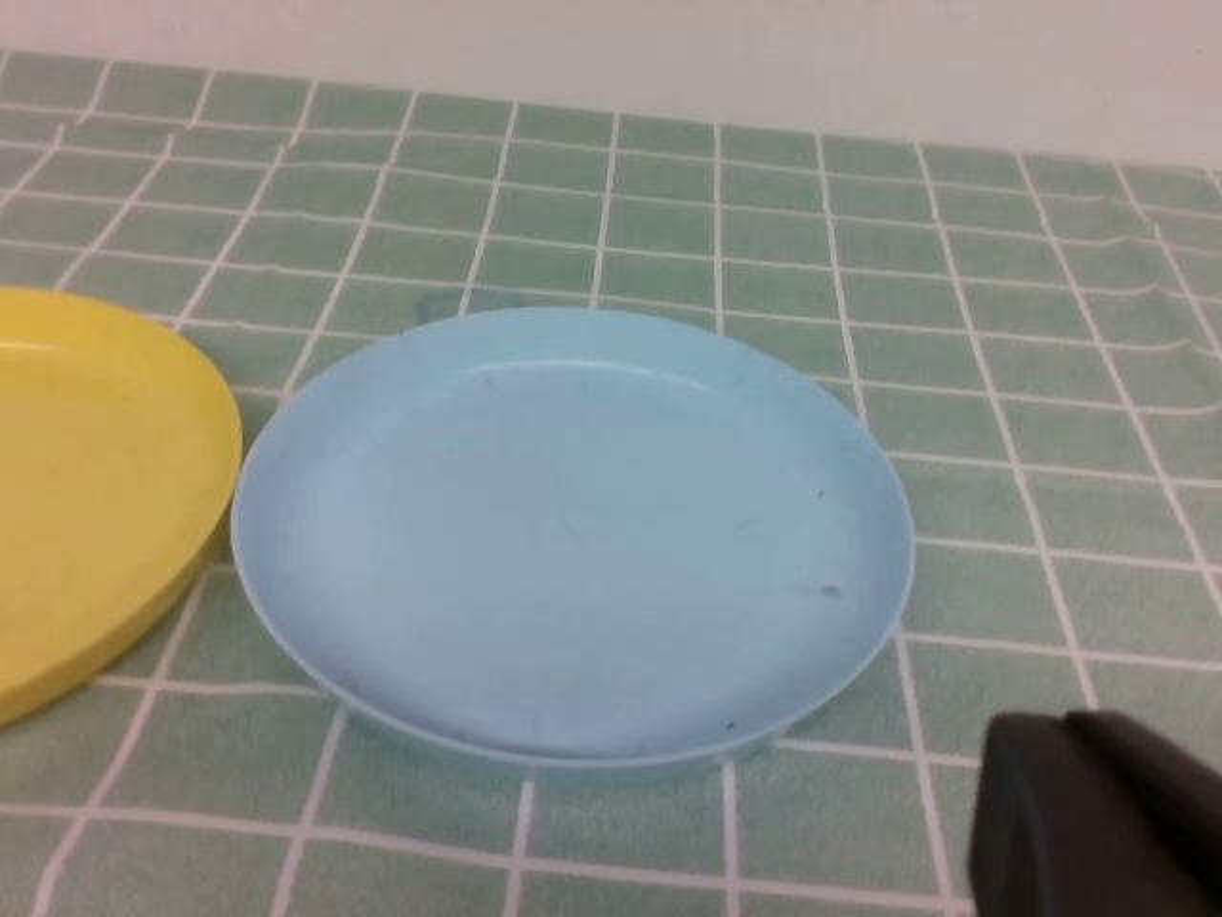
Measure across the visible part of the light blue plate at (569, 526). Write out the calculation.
True size ≈ 19.0 cm
Edges: (236, 559), (909, 517)
Size in pixels = sqrt((909 - 236)^2 + (559 - 517)^2) = 674 px
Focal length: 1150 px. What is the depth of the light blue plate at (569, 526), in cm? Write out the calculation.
Distance from the camera = focal length * true size / size in pixels = 1150 * 19.0 / 674 = 32.4 cm
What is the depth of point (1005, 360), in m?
0.442
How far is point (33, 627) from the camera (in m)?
0.303
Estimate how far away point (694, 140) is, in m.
0.573
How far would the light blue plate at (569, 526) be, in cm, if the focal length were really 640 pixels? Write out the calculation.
Distance from the camera = focal length * true size / size in pixels = 640 * 19.0 / 674 = 18.0 cm
